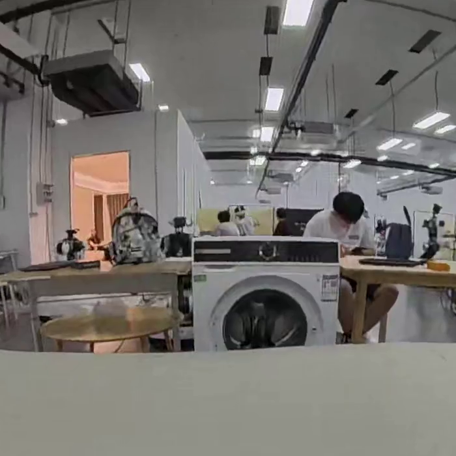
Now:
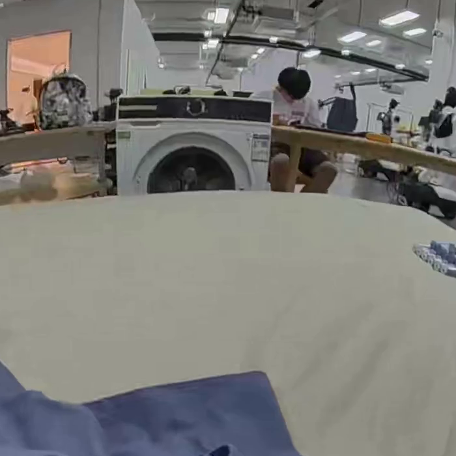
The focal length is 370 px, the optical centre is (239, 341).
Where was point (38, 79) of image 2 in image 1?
[98, 195]
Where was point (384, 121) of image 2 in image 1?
[430, 227]
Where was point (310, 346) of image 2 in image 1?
out of view
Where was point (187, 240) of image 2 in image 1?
[292, 423]
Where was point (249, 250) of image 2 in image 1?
[353, 434]
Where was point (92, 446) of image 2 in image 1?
out of view
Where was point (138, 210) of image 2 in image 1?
[232, 376]
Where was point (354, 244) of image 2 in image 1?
[442, 412]
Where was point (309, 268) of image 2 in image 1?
[410, 452]
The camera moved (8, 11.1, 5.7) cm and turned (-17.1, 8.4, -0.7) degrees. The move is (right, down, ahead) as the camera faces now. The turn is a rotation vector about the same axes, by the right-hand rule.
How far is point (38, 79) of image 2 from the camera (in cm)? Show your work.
Match in image 1: (98, 195)
Lens distortion: too large to triangulate
Depth ≈ 472.2 cm
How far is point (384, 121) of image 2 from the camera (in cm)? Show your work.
Match in image 1: (430, 227)
Lens distortion: too large to triangulate
Depth ≈ 550.0 cm
